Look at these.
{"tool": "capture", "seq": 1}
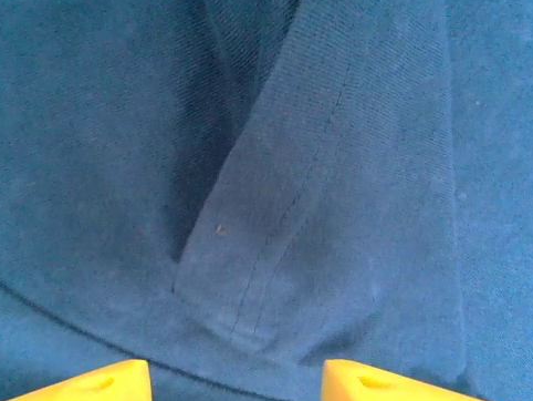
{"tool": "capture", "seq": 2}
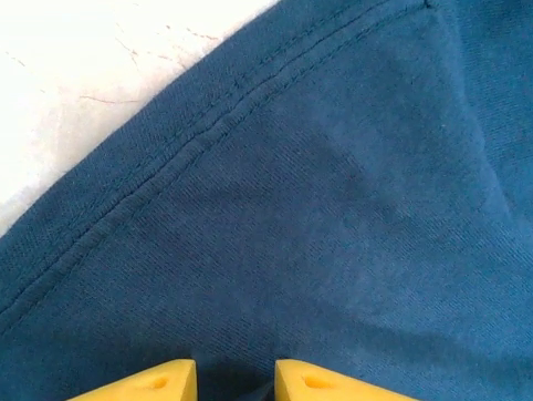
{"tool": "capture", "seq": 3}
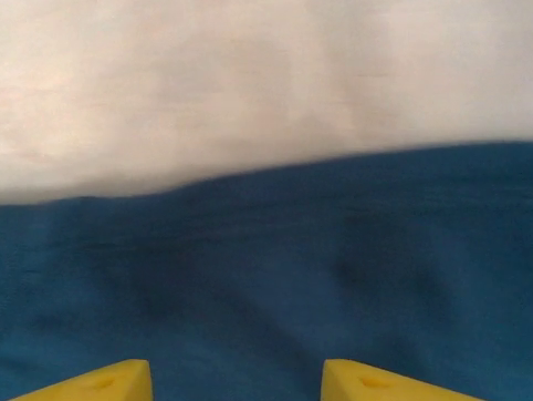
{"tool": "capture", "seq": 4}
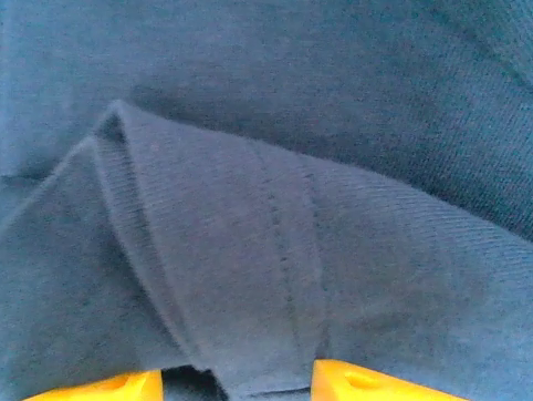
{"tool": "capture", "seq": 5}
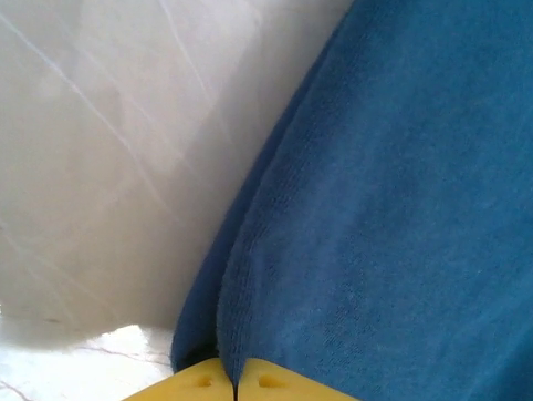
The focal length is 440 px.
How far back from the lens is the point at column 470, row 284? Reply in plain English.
In this image, the depth of the point at column 470, row 284 is roughly 149 millimeters.

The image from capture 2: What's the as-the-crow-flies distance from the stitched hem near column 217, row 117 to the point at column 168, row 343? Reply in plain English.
The stitched hem near column 217, row 117 and the point at column 168, row 343 sit about 50 millimeters from each other.

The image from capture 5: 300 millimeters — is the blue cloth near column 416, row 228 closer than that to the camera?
yes

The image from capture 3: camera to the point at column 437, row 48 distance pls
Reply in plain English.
Seen from the camera, the point at column 437, row 48 lies at a depth of 97 millimeters.

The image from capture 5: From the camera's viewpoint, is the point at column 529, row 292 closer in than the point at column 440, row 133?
no

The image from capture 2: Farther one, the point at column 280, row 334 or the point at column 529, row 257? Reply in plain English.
Of the point at column 280, row 334 and the point at column 529, row 257, the one sitting further away is the point at column 529, row 257.

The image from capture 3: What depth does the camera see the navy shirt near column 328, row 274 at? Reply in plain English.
Relative to the camera, the navy shirt near column 328, row 274 sits at a depth of 106 millimeters.

